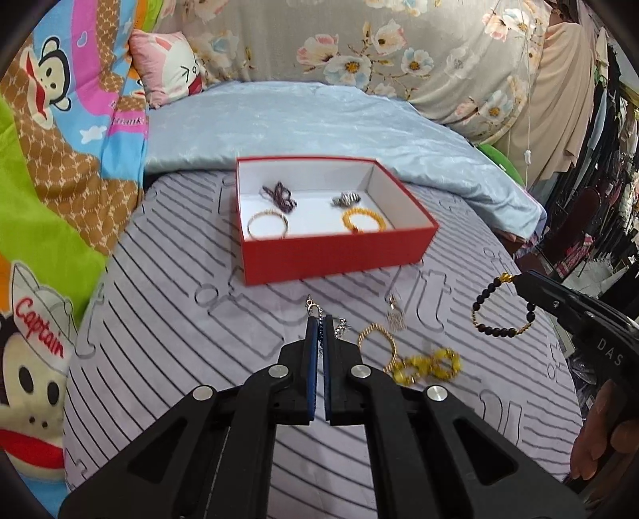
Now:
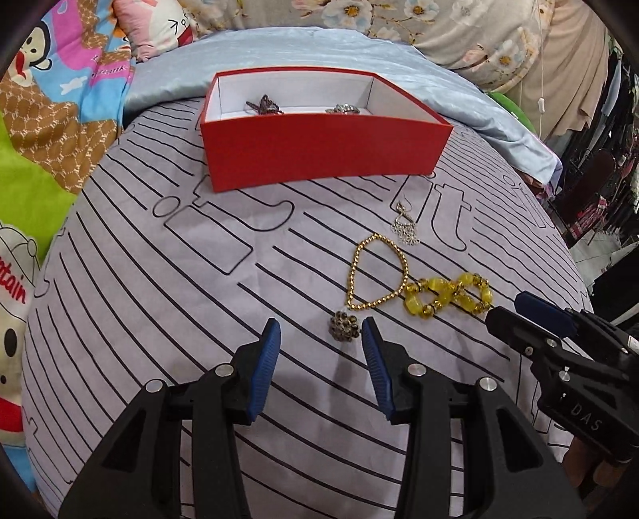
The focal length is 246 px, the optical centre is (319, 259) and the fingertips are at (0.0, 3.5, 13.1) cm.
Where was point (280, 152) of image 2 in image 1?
[301, 260]
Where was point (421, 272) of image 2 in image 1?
[406, 352]
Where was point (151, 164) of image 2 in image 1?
[182, 246]
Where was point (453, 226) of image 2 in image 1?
[434, 310]
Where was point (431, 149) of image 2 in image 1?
[420, 245]
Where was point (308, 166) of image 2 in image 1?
[322, 267]
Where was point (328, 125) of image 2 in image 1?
[339, 241]
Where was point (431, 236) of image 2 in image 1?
[415, 321]
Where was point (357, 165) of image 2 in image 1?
[359, 263]
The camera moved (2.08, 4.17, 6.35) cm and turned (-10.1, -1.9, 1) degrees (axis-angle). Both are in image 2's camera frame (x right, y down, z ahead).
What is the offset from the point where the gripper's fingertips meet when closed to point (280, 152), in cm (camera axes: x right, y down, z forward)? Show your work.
Same point in image 1: (301, 260)
Lens distortion: too large to triangulate
Estimated depth ~ 17.5 cm
Right of the camera ~ -3.0 cm
Down from the camera ~ -8.2 cm
From the fingertips = (right, down, depth) - fingertips = (-3.0, -8.2, 17.5) - (0.0, 3.5, 13.1) = (-3.0, -11.7, 4.4) cm
Between the fingers? no
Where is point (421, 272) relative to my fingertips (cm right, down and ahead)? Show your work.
Same point in image 1: (406, 352)
Lens distortion: too large to triangulate
Estimated depth ~ 17.2 cm
Right of the camera ~ 7.5 cm
Down from the camera ~ 1.0 cm
From the fingertips = (right, down, depth) - fingertips = (7.5, 1.0, 17.2) - (0.0, 3.5, 13.1) = (7.5, -2.5, 4.1) cm
Between the fingers? no
